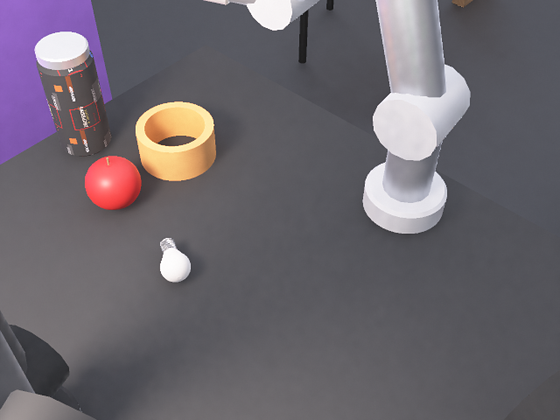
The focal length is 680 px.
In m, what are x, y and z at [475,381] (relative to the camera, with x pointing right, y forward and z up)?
(0.192, 0.665, -0.168)

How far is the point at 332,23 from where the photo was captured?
2616 mm

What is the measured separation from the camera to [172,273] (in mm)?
722

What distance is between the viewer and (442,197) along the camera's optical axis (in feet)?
2.58

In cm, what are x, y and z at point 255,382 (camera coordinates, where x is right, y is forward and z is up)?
(-2.4, 66.2, -16.9)

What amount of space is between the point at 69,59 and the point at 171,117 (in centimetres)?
15.9

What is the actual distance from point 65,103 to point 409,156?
412mm

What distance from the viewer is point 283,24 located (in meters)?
0.85

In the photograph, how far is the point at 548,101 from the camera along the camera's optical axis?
2.29 metres

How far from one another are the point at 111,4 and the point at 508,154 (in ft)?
5.37

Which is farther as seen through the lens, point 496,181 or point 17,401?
point 496,181

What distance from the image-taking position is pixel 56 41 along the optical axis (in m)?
0.80

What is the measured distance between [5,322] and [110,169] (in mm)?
310

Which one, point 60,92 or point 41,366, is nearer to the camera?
point 41,366

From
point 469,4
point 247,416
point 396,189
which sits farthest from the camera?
point 469,4

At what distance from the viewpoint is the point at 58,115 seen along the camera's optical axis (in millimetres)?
829

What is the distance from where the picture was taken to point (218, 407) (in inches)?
25.36
